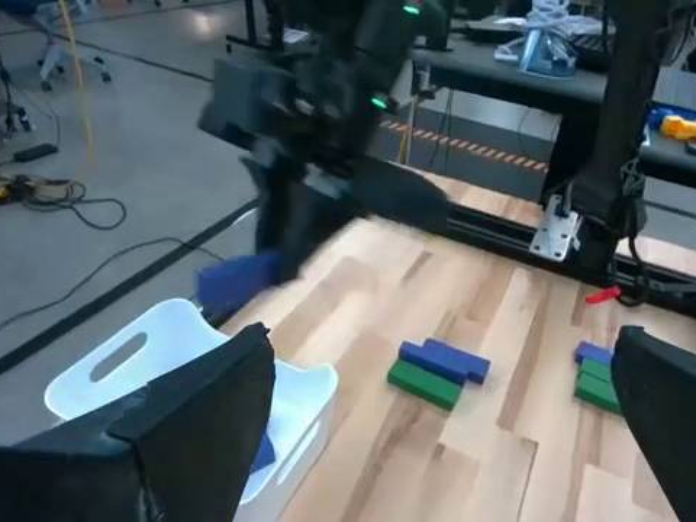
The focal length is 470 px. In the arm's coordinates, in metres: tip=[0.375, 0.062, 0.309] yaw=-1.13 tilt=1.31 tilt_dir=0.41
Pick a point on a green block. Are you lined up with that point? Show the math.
Green block: pixel (408, 376)
Where the gripper would land if lowered straight down: below the image
Offset right in the image ~ 0.025 m
Offset up in the image ~ 0.249 m
Image right, in the arm's axes = (cos(yaw), sin(yaw)) = (cos(-1.13), sin(-1.13)) = (0.427, -0.904)
Image up, in the arm's axes = (-sin(yaw), cos(yaw)) = (0.904, 0.427)
Move = offset right * image right + offset up * image up = 0.025 * (0.427, -0.904) + 0.249 * (0.904, 0.427) = (0.236, 0.084) m
Target = tip + move = (0.375, 0.062) + (0.236, 0.084) = (0.611, 0.146) m
Length of the move = sqrt(0.236**2 + 0.084**2) = 0.251 m
Lined up (within 0.02 m)? 0.251 >= 0.02, so no
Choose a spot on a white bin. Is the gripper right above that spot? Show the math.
White bin: pixel (183, 338)
Where the gripper would land if lowered straight down: below the image
Offset right in the image ~ -0.198 m
Offset up in the image ~ 0.251 m
Image right, in the arm's axes = (cos(yaw), sin(yaw)) = (cos(-1.13), sin(-1.13)) = (0.427, -0.904)
Image up, in the arm's axes = (-sin(yaw), cos(yaw)) = (0.904, 0.427)
Move = offset right * image right + offset up * image up = -0.198 * (0.427, -0.904) + 0.251 * (0.904, 0.427) = (0.142, 0.286) m
Target = tip + move = (0.375, 0.062) + (0.142, 0.286) = (0.517, 0.348) m
Length of the move = sqrt(0.142**2 + 0.286**2) = 0.319 m
Lined up (within 0.02 m)? 0.319 >= 0.02, so no
